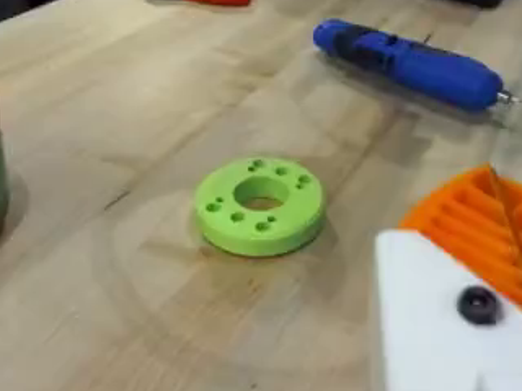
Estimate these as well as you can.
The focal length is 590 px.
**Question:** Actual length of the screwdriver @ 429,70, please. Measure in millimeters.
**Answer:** 219 millimeters.

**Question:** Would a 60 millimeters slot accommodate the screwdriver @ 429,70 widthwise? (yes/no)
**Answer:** Yes.

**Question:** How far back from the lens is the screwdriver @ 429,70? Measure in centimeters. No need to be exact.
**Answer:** 55 centimeters.

